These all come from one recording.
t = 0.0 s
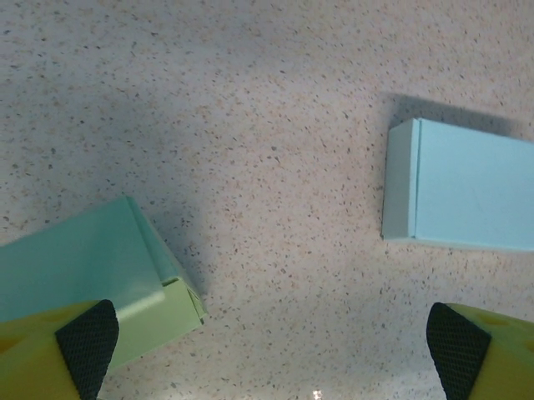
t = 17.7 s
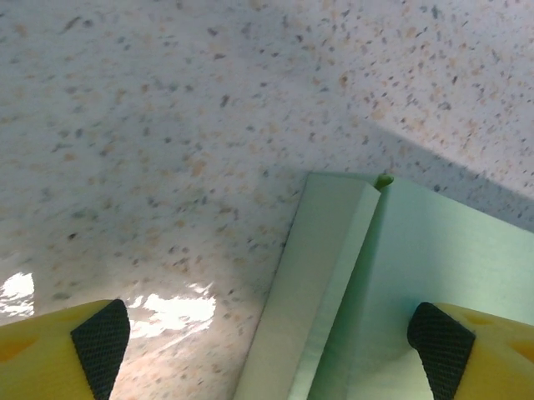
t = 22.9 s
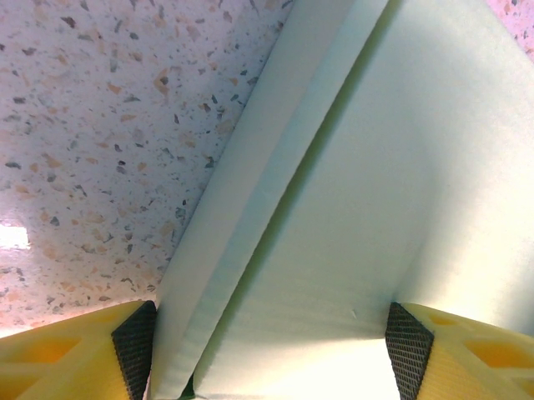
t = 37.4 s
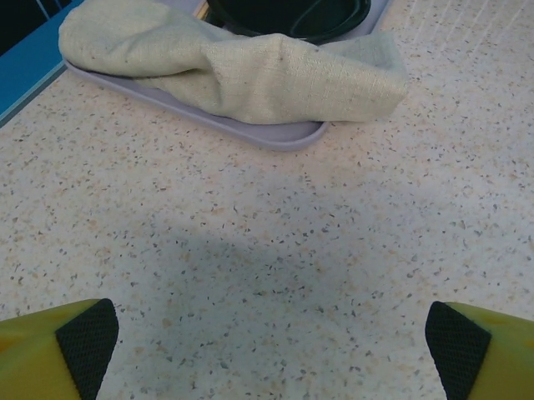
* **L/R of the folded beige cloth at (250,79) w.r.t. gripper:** left
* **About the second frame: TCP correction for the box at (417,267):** right: 44 millimeters, up: 11 millimeters
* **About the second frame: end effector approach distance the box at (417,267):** 10 millimeters
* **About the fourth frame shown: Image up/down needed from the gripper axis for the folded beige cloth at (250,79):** up
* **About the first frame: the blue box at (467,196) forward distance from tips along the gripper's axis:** 187 millimeters
